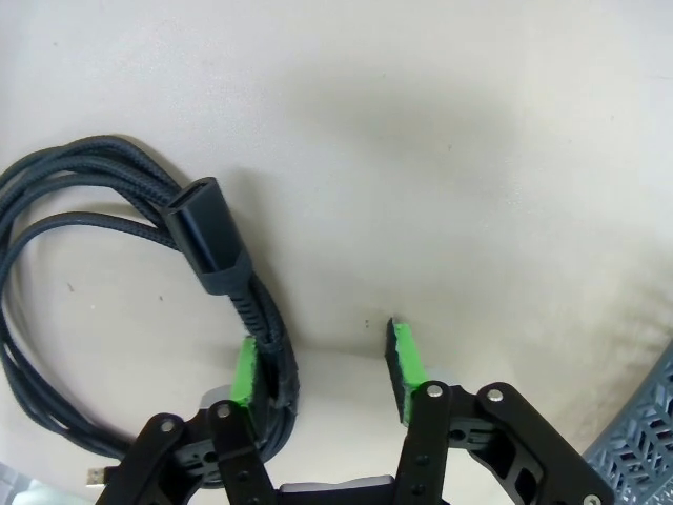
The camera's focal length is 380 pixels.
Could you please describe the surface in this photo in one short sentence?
It is a plain, off-white surface with a few small specks and marks.
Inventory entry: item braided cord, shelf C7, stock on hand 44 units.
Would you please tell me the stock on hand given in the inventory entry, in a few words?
44 units
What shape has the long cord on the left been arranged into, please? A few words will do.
A rounded loop or coil
Find the depth of the surface at (198, 64).
approx. 106 mm
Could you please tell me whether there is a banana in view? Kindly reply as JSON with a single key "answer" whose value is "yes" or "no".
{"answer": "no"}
Are the camera and the surface at (495, 207) separated by more than 190 mm? (Y/N)
N
Please compare the surface at (634, 102) and the chunky plug at (211, 238) and say which is nearer to the camera.
the chunky plug at (211, 238)
Can you see whether the surface at (413, 37) or the surface at (653, 239) is farther from the camera?
the surface at (653, 239)
